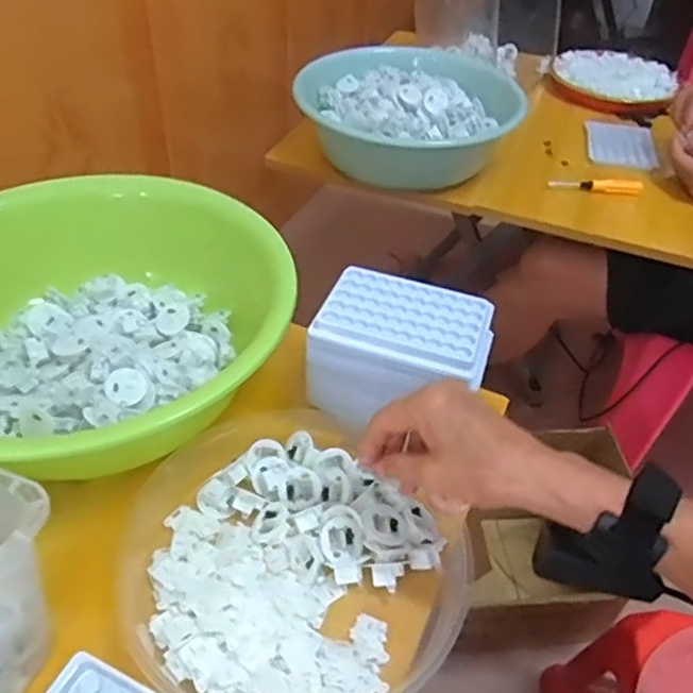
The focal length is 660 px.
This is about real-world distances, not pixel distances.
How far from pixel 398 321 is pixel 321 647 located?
0.777 ft

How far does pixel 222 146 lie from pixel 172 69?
0.555 feet

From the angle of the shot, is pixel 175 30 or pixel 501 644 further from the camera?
pixel 175 30

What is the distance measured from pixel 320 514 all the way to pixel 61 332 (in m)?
0.296

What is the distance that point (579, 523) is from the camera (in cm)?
35.6

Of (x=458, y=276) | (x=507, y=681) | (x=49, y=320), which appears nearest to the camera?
(x=49, y=320)

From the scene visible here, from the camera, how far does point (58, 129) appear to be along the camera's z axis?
0.888 metres

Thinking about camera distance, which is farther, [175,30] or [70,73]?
[175,30]

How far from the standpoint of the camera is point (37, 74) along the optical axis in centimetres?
83.2

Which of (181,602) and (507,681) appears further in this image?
(507,681)

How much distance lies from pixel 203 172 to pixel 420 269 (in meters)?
0.521

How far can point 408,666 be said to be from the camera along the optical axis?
0.421 metres

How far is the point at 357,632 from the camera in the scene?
0.439 m

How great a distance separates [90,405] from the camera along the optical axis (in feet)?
1.768

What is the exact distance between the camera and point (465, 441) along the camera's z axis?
37.3cm

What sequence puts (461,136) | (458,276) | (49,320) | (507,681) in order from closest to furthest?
1. (49,320)
2. (461,136)
3. (507,681)
4. (458,276)

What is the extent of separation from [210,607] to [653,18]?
2.546 meters

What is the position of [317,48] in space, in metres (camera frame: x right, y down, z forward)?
(-0.074, -0.759, 1.669)

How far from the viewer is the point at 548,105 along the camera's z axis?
105.9cm

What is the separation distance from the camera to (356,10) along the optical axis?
171.7 centimetres

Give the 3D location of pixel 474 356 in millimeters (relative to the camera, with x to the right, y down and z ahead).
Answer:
(94, 7, 482)

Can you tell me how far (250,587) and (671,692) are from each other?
1.471 ft

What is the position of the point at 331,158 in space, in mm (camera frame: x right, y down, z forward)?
(-20, -247, 863)
